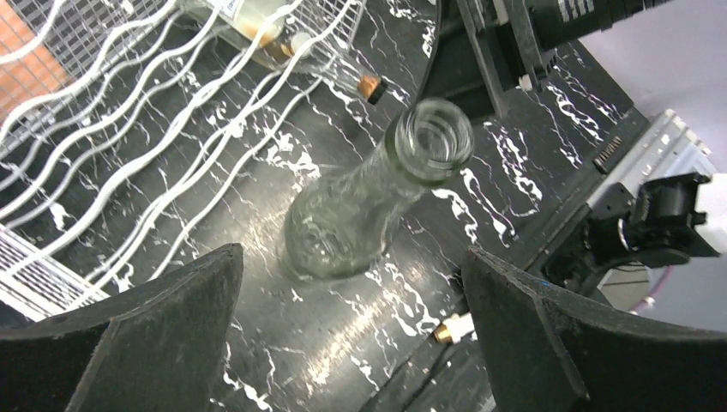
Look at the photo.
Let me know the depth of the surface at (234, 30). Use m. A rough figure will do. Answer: From where the picture was taken, the surface at (234, 30) is about 0.42 meters away.
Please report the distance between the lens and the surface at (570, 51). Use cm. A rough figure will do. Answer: In camera coordinates, the surface at (570, 51) has a depth of 58 centimeters.
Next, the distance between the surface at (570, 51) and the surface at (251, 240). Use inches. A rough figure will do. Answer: From the surface at (570, 51) to the surface at (251, 240) it is 22 inches.
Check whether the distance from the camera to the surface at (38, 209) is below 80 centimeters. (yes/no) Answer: Yes
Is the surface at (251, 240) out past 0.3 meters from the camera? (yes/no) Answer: Yes
